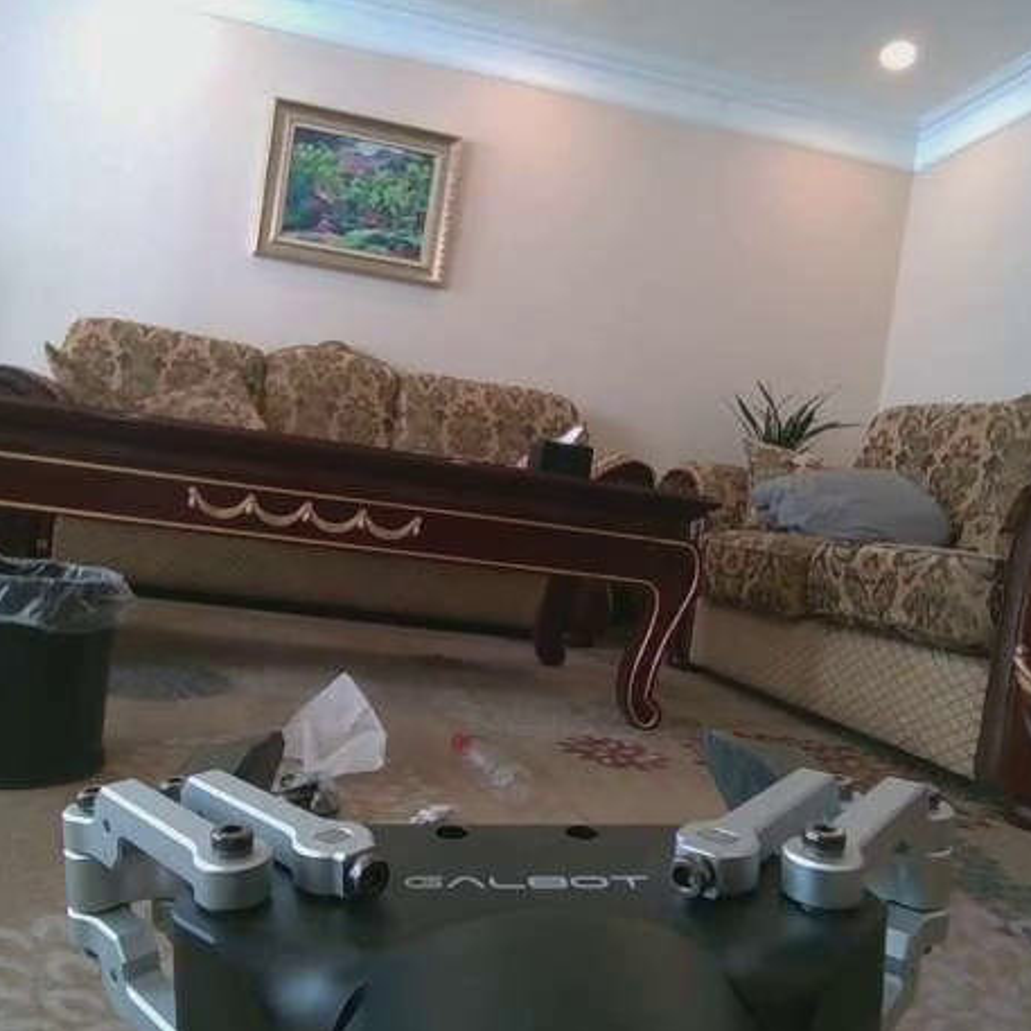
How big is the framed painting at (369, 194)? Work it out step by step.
True size ~ 80.5 cm
Edges: (266, 177), (455, 209)
Apparent size = sqrt((455 - 266)**2 + (209 - 177)**2) = 192 px
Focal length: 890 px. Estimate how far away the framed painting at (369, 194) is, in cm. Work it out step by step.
Depth = focal length * true size / apparent size = 890 * 80.5 / 192 = 373.2 cm
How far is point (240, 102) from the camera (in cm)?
365.1
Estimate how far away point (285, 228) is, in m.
3.712
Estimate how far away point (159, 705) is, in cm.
156.5
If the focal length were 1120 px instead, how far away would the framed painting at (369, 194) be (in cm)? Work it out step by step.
Depth = focal length * true size / apparent size = 1120 * 80.5 / 192 = 469.6 cm
